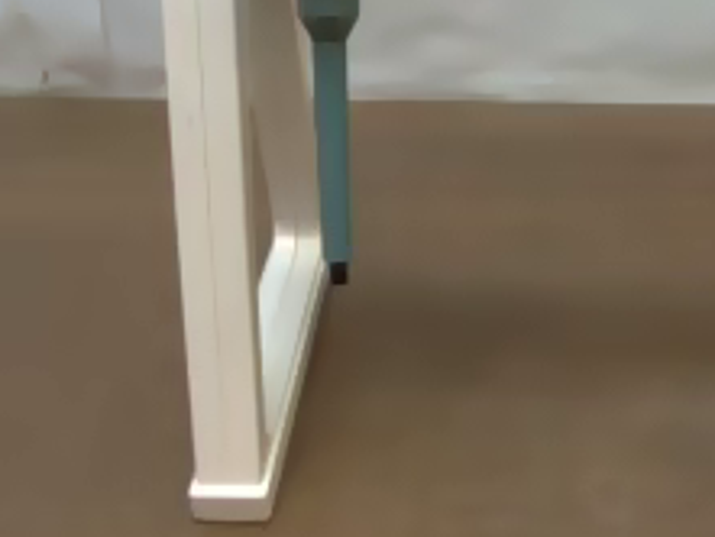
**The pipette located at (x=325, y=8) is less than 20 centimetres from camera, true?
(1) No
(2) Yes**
(1)

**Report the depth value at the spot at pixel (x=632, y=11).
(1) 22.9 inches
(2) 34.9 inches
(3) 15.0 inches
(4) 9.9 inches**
(1)

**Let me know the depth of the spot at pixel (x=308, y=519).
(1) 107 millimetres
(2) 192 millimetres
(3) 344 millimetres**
(3)

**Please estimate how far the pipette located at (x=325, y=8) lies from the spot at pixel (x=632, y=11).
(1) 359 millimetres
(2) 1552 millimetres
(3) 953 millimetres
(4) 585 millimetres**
(1)

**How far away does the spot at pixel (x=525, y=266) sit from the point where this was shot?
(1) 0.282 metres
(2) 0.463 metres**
(2)

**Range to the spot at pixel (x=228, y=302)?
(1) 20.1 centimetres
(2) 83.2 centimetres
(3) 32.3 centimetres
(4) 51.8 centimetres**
(3)

